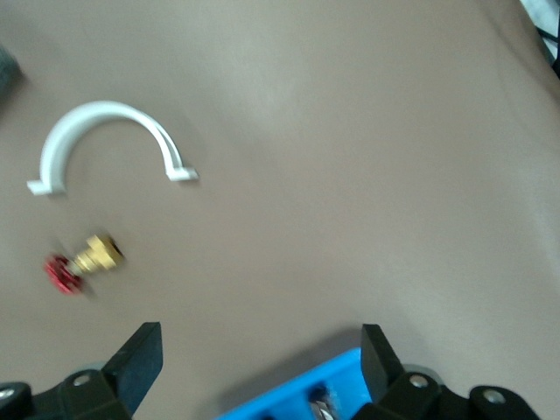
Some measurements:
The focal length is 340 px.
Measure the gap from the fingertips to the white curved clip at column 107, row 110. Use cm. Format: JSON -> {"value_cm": 34.7}
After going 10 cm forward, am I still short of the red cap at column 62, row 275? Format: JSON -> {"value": true}
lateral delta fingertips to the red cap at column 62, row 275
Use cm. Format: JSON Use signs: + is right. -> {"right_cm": -24.9}
